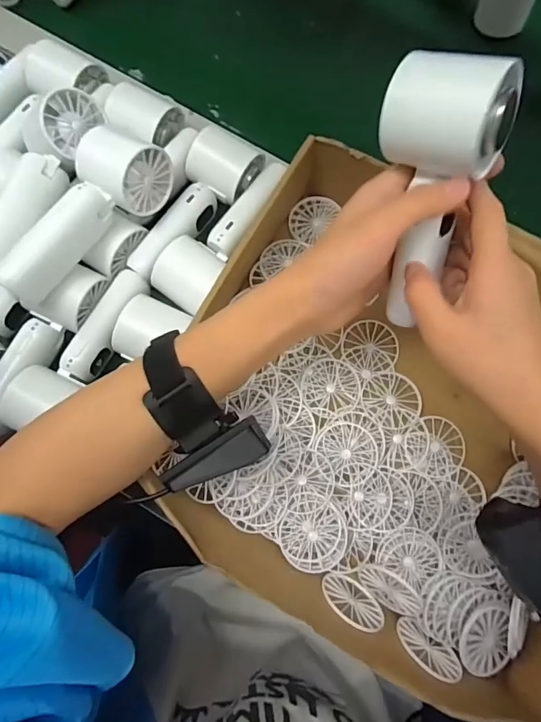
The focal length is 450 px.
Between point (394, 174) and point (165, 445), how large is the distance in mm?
220

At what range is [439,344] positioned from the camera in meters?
0.260

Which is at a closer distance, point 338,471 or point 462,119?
point 462,119

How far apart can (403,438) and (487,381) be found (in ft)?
0.455

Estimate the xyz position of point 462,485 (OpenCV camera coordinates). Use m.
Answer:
(0.158, 0.103, 0.371)

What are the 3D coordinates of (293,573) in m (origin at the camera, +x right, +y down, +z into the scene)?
(0.017, 0.158, 0.337)

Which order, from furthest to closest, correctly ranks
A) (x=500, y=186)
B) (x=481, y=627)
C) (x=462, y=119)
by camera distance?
(x=500, y=186), (x=481, y=627), (x=462, y=119)

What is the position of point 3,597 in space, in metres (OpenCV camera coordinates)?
(-0.117, 0.103, 0.197)

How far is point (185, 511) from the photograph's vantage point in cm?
34.1

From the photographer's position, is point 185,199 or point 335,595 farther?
point 185,199

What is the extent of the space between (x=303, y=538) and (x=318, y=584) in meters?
0.034

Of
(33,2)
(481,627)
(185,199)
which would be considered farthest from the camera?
(33,2)

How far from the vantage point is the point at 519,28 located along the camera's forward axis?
47.8 cm

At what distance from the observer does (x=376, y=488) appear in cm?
36.1

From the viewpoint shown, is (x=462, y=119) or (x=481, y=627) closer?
(x=462, y=119)

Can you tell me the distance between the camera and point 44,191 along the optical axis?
364mm

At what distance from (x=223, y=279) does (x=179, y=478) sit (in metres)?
0.147

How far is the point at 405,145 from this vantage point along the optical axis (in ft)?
0.773

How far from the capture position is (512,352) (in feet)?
0.816

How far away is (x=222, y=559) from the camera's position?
33.0 cm

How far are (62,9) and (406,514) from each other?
61.7cm

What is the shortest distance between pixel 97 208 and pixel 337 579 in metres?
0.342

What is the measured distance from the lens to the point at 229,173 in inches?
16.16
